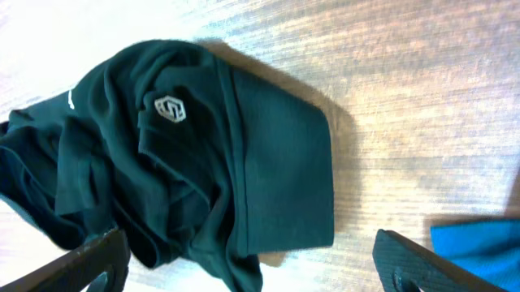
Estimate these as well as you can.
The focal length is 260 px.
1. Which way should the black garment near (175,152) be pushed to move it toward the middle of the photo, left or right?
right
2. If the black garment near (175,152) were slid straight up to the top edge of the photo, would it still be in the right half?
no
